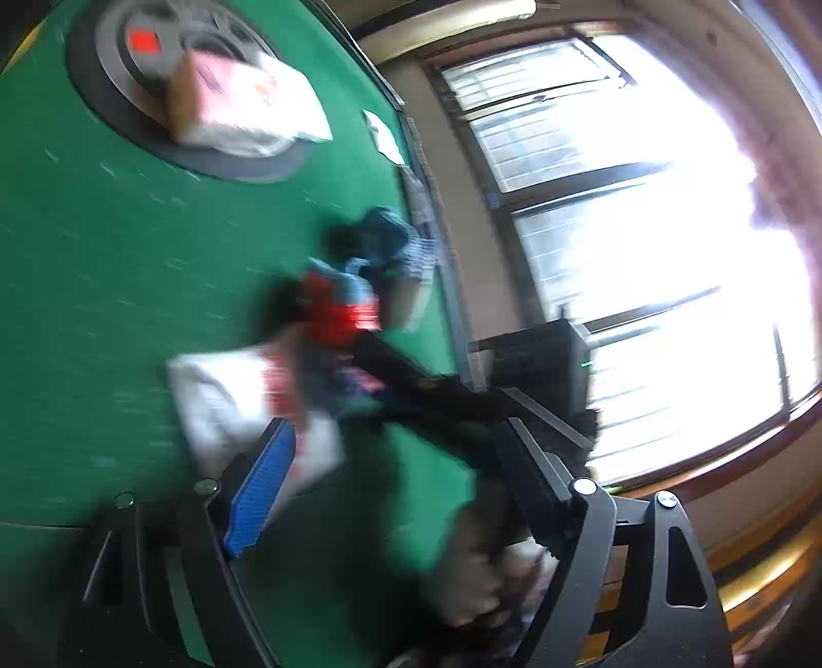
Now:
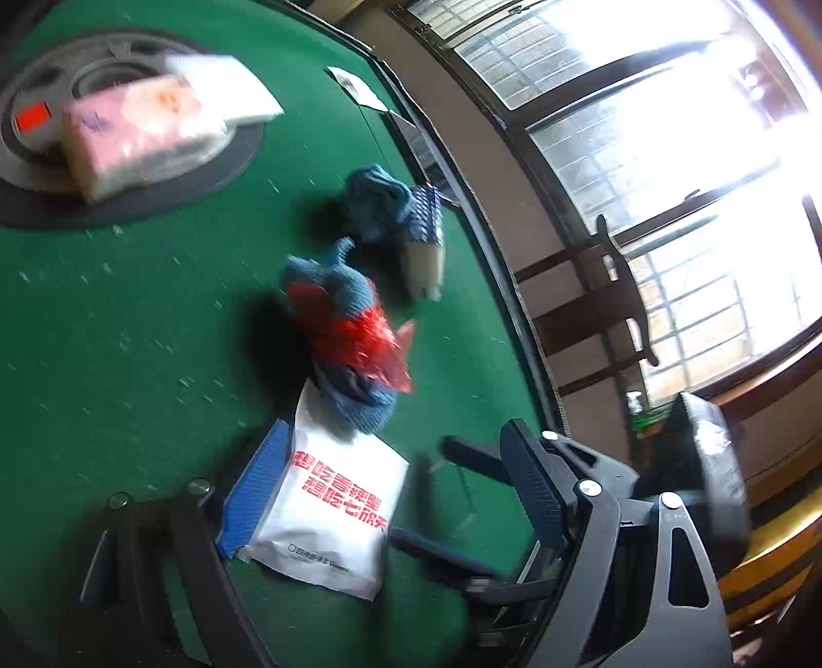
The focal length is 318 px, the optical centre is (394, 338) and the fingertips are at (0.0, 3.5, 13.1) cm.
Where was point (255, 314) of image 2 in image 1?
[274, 293]
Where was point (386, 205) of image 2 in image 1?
[389, 241]
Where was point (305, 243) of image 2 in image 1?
[324, 251]
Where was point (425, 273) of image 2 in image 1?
[408, 306]
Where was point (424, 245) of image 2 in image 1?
[412, 282]
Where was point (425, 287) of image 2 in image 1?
[406, 318]
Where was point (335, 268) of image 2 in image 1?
[350, 275]
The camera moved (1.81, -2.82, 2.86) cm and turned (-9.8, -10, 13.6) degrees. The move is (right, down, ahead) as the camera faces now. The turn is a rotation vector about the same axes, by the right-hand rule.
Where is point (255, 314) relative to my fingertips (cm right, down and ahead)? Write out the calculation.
Match in image 1: (274, 293)
Lens distortion: small
With the camera's turn undone = (274, 293) rotated by (9.8, 10, -13.6) degrees = (318, 263)
Shift in x = 318 - 255 = 63 px
Pixels from centre = 318 - 394 = -76 px
Depth = (focal length × move right - pixels from centre × move ahead) / shift = (318 × 1.81 - (-76) × 2.86) / 63 = (575.58 - (-217.36)) / 63 = 792.94 / 63 = 12.6 cm
Right of the camera ≈ -5.9 cm
Down from the camera ≈ -1.0 cm
From the fingertips = (right, down, depth) - fingertips = (-5.9, -1.0, 12.6) - (0.0, 3.5, 13.1) = (-5.9, -4.5, -0.5) cm
Would closing now pinch that exact spot? no
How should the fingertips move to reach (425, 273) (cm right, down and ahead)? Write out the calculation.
Match in image 1: (408, 306)
Lens distortion: small
With the camera's turn undone = (408, 306) rotated by (9.8, 10, -13.6) degrees = (451, 239)
Shift in y = 239 - 273 = -34 px
Pixels from centre = 239 - 338 = -99 px
Depth = (focal length × move down - pixels from centre × move ahead) / shift = (318 × (-2.82) - (-99) × 2.86) / (-34) = (-896.76 - (-283.14)) / (-34) = -613.62 / (-34) = 18.0 cm
Right of the camera = (x - centre x) × depth / focal length = (425 - 394) × 18.0 / 318 = 1.8 cm
Down from the camera = (y - centre y) × depth / focal length = (273 - 338) × 18.0 / 318 = -3.7 cm
From the fingertips = (right, down, depth) - fingertips = (1.8, -3.7, 18.0) - (0.0, 3.5, 13.1) = (1.8, -7.2, 4.9) cm
Would closing now pinch that exact spot? no
